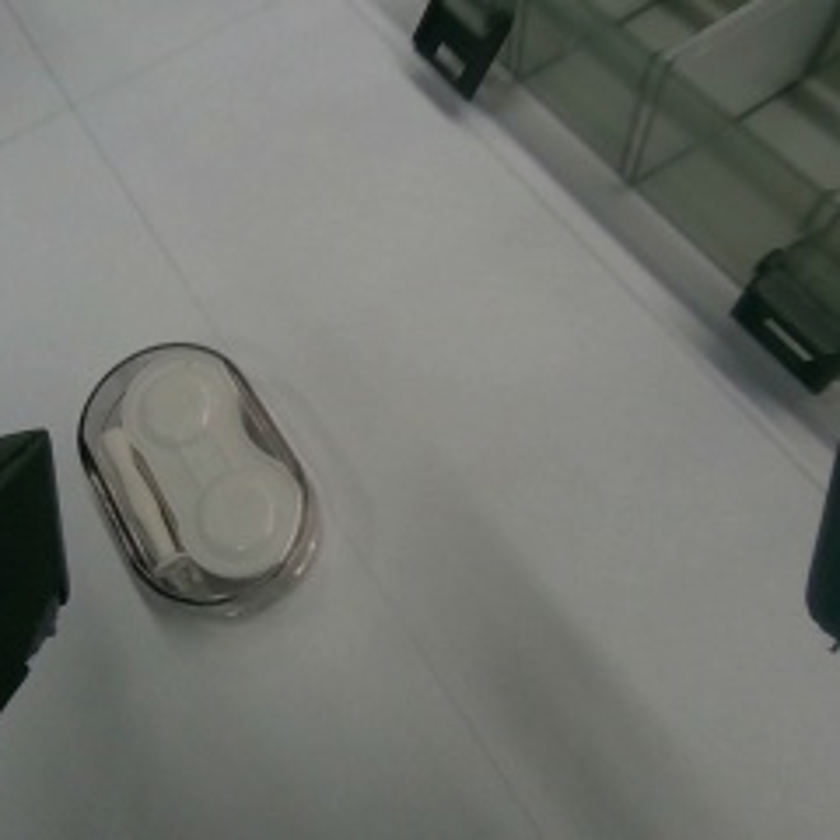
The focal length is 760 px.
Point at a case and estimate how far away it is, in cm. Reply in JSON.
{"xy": [197, 477], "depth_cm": 16.4}
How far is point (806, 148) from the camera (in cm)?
19.9
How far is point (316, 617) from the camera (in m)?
0.166
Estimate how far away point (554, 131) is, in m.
0.212
